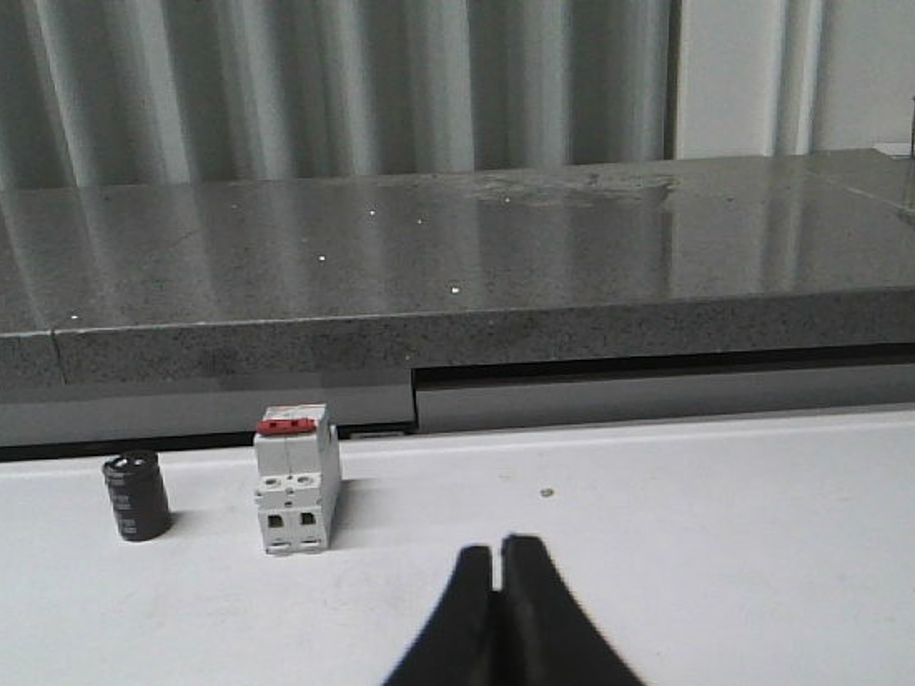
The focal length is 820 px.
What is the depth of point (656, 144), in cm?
106.4
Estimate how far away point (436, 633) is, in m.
0.09
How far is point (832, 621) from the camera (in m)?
0.40
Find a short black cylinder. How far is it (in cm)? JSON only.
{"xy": [133, 482], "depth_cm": 47.0}
